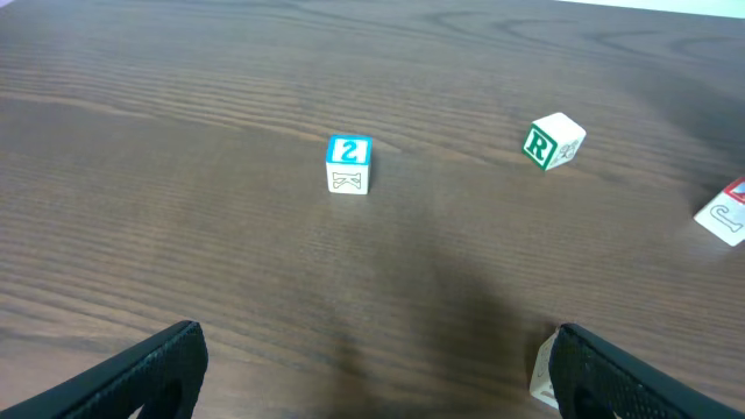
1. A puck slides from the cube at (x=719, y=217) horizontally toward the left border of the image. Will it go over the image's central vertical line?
Yes
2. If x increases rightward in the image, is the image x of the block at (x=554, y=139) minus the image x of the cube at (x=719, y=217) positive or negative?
Negative
